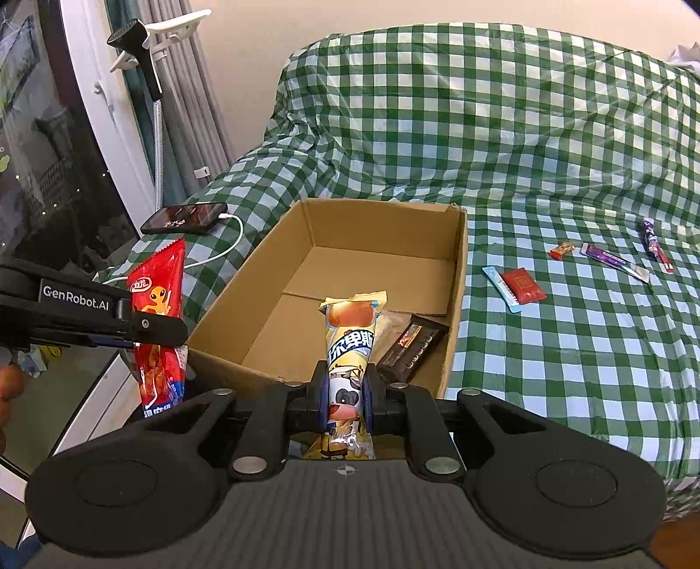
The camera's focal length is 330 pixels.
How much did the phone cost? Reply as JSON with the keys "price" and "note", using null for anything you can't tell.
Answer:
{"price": null, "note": "The photo doesn't show what the phone cost, so I can't tell."}
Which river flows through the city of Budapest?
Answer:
The Danube
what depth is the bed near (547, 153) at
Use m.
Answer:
0.595 meters
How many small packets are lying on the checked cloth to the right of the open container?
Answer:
Five packets
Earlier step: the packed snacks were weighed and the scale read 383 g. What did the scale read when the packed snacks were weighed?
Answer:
383 g
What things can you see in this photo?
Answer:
There is an open cardboard box, a green and white checked cloth, several snack packets, a phone with a white cable, a curtain and black gripper parts.
